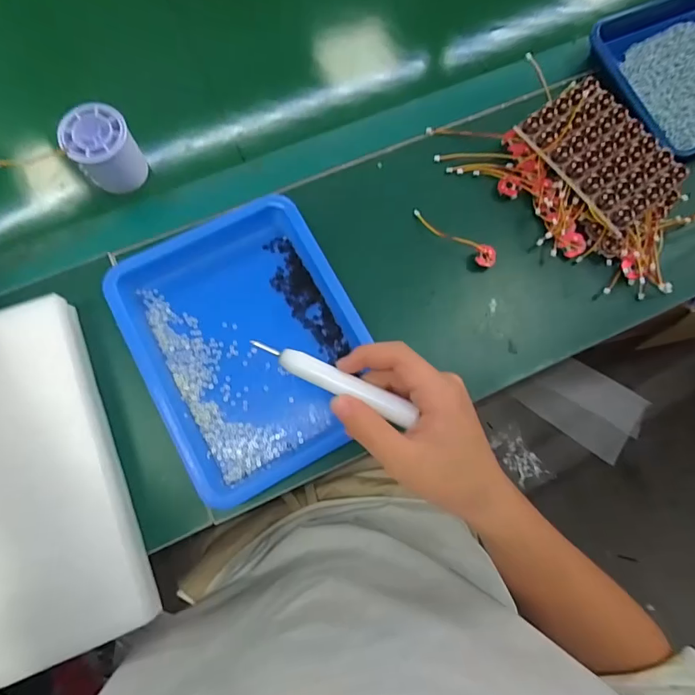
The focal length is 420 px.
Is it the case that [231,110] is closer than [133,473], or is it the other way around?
[133,473]

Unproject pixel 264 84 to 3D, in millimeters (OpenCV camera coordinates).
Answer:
(-154, -489, 785)

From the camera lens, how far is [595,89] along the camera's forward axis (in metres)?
0.398

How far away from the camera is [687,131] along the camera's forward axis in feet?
1.417

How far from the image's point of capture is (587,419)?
1115 millimetres

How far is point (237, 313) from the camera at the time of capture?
0.370m

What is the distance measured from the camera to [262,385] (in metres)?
0.357

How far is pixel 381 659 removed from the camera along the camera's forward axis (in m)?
0.225

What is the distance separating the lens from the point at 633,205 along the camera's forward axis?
36.8cm

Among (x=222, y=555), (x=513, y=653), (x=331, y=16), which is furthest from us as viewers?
(x=331, y=16)

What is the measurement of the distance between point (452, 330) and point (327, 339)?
0.117 metres

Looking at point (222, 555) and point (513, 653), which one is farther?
point (222, 555)

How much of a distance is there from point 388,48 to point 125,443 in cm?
262.2

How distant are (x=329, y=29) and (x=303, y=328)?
2569 millimetres

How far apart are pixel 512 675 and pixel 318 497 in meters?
0.302

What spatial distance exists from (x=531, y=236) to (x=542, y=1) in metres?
2.132

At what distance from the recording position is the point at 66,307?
0.336 m

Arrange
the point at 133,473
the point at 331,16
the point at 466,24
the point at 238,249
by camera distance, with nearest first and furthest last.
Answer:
the point at 133,473
the point at 238,249
the point at 466,24
the point at 331,16

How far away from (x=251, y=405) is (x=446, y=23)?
2443mm

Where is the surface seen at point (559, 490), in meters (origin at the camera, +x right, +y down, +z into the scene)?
(0.515, 0.348, 1.026)

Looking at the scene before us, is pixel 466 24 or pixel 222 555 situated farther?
pixel 466 24

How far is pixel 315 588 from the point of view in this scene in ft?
1.117

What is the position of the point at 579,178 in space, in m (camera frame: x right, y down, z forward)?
(0.206, -0.151, 0.376)
